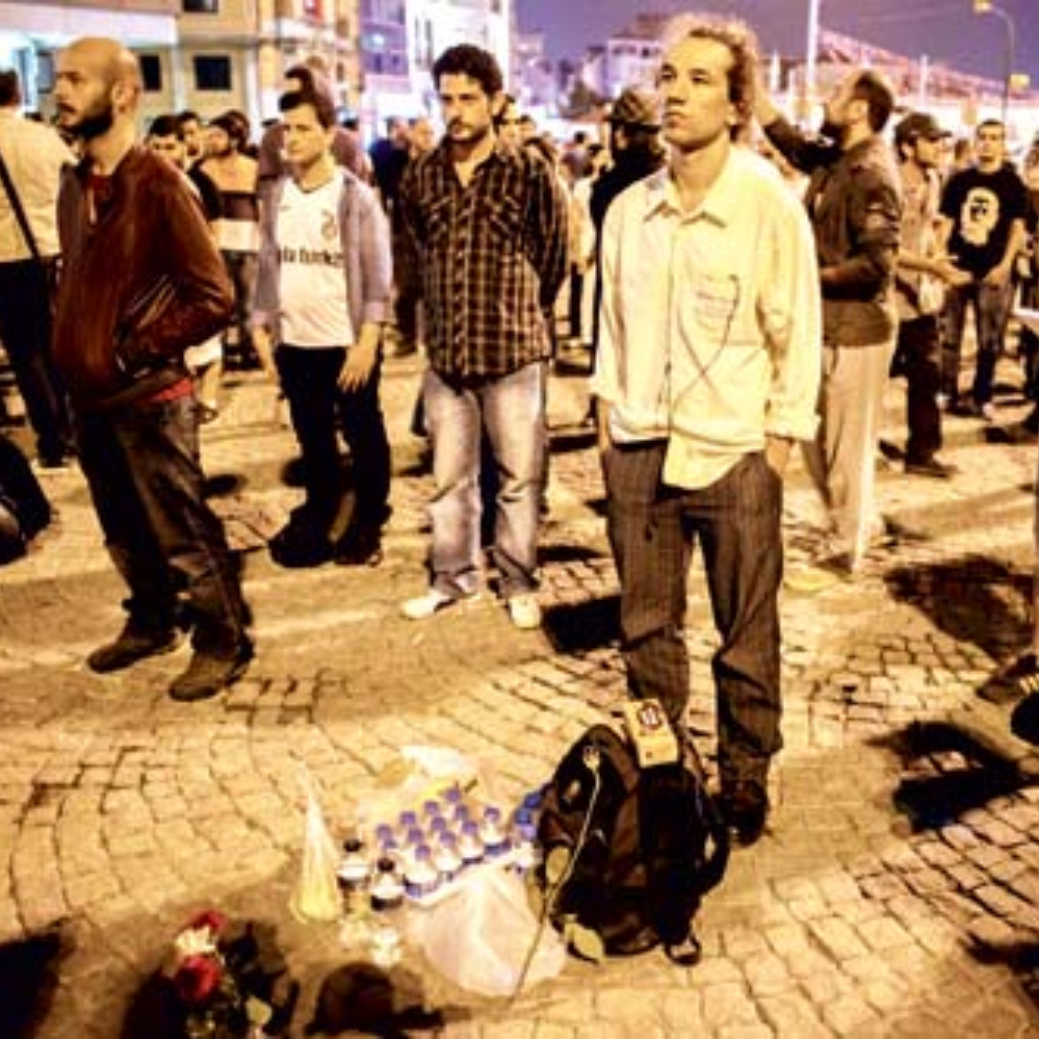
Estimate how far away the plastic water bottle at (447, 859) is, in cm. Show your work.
Edges: (439, 833), (453, 879)
Physical size ≈ 14.1 cm
Size in the image = √((453 - 439)² + (879 - 833)²) = 48 px
Focal length ≈ 1070 px
Depth = focal length · physical size / size in the image = 1070 · 14.1 / 48 = 314.3 cm
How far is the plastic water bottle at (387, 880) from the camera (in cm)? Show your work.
Edges: (386, 856), (385, 911)
Physical size ≈ 16.0 cm
Size in the image = √((386 - 385)² + (911 - 856)²) = 55 px
Depth = focal length · physical size / size in the image = 1070 · 16.0 / 55 = 311.3 cm
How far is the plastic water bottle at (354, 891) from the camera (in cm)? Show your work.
Edges: (354, 836), (354, 945)
Physical size ≈ 32.2 cm
Size in the image = 945 - 836 = 109 px
Depth = focal length · physical size / size in the image = 1070 · 32.2 / 109 = 316.1 cm
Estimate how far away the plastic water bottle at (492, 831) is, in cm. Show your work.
Edges: (487, 805), (498, 857)
Physical size ≈ 15.7 cm
Size in the image = √((498 - 487)² + (857 - 805)²) = 53 px
Depth = focal length · physical size / size in the image = 1070 · 15.7 / 53 = 317.0 cm
